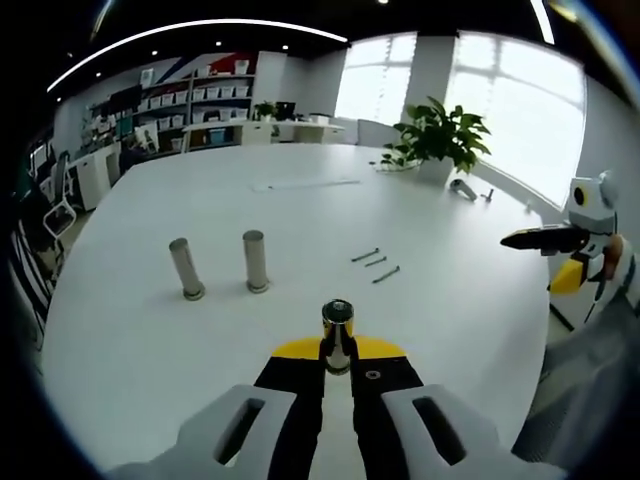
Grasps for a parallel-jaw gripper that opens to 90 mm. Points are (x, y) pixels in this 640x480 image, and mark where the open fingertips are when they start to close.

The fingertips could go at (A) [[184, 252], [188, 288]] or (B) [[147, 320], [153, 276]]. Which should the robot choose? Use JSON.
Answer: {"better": "A", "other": "misses"}

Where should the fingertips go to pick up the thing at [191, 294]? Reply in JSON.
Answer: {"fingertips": [[157, 274], [216, 262]]}

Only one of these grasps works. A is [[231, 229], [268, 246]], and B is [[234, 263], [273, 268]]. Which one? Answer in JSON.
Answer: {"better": "B", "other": "misses"}

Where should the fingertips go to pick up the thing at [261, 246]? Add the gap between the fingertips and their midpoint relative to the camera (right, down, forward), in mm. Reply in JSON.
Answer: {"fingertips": [[234, 264], [275, 260]], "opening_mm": 41, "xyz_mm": [-76, 16, 196]}

